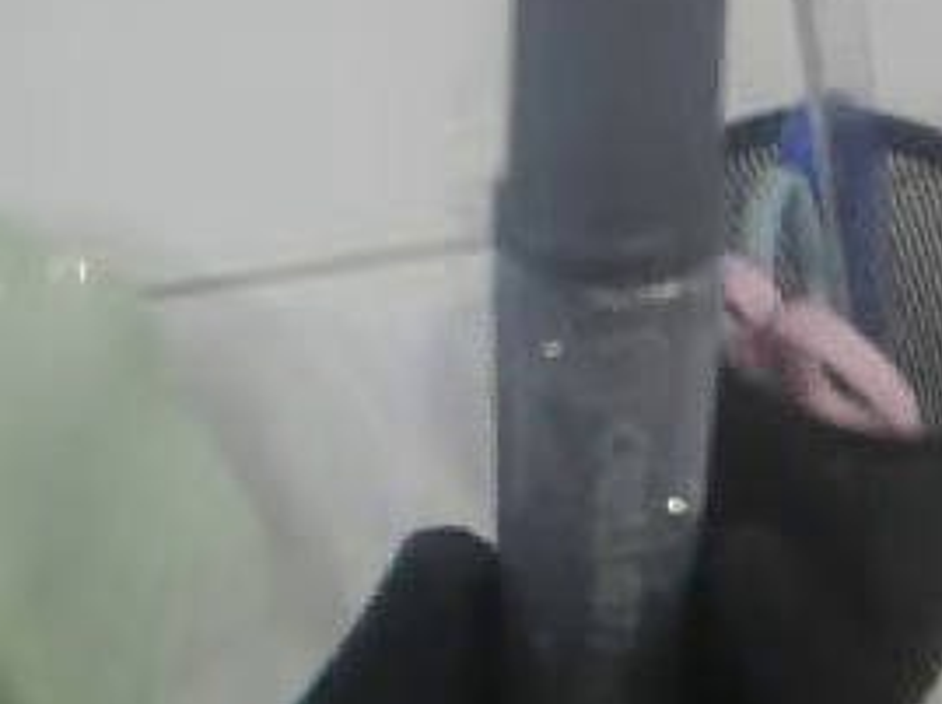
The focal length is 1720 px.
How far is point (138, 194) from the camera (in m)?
0.442
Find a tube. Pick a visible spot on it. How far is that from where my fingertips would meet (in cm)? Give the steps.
Where the fingertips would meet: pixel (591, 652), depth ≈ 12.0 cm
Tube: pixel (614, 187), depth ≈ 9.7 cm
Ahead = object depth − fingertip depth = 9.7 − 12.0 = -2.3 cm
Right of the fingertips ≈ 0.1 cm
Down from the fingertips ≈ -3.2 cm
Straight-line distance = √(ahead² + right² + down²) = √((-2.3)² + 0.1² + (-3.2)²) = 3.9 cm
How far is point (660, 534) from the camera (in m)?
0.106
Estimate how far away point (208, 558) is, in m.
0.314
